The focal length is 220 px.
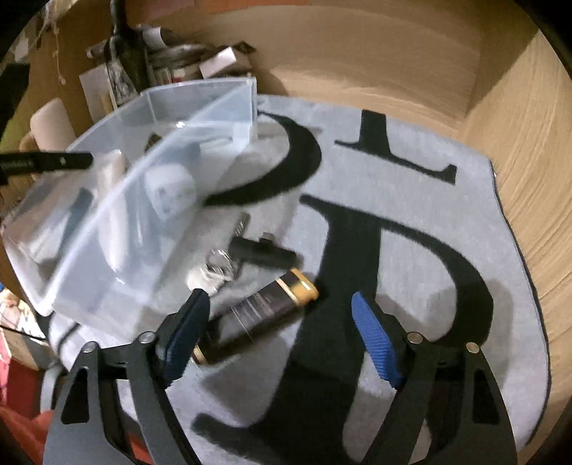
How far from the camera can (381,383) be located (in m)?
0.09

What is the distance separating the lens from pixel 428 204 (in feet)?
0.59

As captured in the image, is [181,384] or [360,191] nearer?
[181,384]

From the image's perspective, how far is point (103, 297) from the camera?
0.12 m

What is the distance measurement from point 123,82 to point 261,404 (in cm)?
44.0

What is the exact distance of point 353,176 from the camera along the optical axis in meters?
0.20

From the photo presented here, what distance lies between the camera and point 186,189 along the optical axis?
147 millimetres

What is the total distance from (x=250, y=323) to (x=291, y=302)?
2.5 cm

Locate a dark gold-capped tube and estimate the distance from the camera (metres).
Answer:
[257,311], 0.112 metres

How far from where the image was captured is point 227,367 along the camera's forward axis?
10.1 centimetres

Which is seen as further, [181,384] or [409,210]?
[409,210]

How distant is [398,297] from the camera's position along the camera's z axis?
0.12 metres

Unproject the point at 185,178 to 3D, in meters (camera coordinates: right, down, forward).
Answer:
(-0.066, -0.040, 0.140)

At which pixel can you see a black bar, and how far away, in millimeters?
(265, 252), 144 millimeters

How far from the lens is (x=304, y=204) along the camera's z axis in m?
0.18

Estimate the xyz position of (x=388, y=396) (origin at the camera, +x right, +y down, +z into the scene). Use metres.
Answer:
(0.059, 0.087, 0.085)

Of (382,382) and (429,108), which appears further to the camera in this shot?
(429,108)

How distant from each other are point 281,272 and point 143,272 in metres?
0.09

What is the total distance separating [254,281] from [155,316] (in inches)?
2.72
